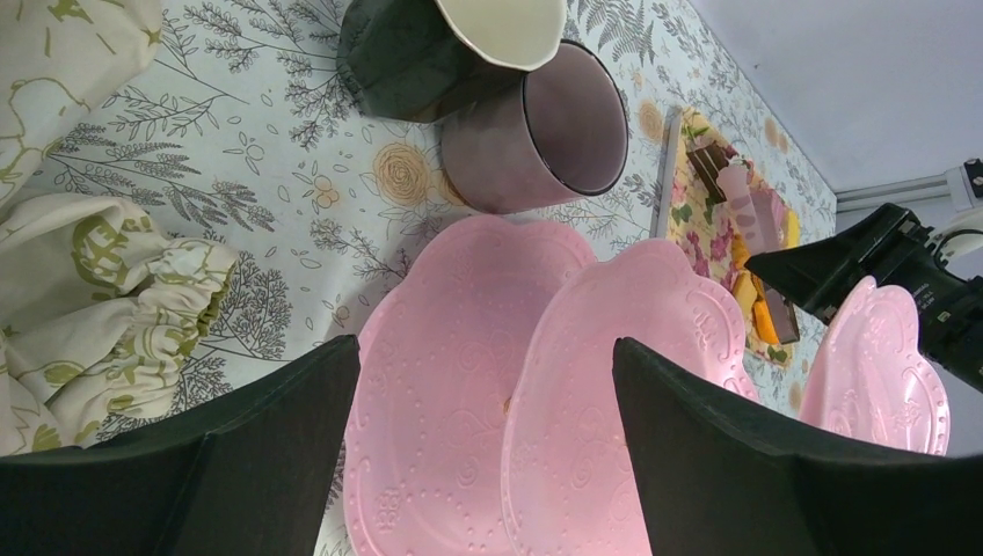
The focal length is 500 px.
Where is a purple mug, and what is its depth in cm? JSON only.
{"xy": [503, 174], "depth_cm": 29.1}
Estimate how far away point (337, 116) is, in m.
0.281
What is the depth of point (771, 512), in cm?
6.7
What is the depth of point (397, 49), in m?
0.223
